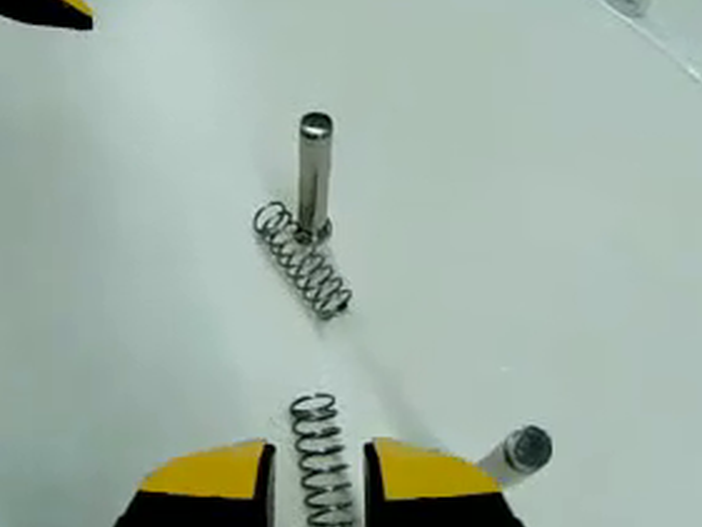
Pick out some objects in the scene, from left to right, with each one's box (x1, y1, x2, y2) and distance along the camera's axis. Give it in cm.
metal spring: [252, 200, 352, 322]; 20.1 cm
silver metal cylinder: [297, 112, 332, 242]; 17.4 cm
silver metal cylinder: [480, 425, 552, 490]; 10.3 cm

